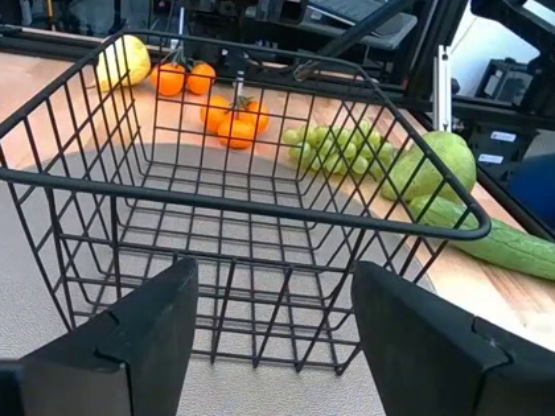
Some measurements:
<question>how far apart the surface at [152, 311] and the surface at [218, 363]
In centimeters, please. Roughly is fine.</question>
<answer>21 cm</answer>
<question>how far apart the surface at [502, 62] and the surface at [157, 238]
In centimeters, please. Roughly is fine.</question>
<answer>344 cm</answer>
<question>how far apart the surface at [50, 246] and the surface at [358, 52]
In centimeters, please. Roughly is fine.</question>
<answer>85 cm</answer>
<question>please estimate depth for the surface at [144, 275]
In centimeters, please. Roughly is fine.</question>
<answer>32 cm</answer>
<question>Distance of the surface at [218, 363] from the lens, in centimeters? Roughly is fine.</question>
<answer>27 cm</answer>
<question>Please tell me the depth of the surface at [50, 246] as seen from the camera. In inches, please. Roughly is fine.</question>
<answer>13 in</answer>
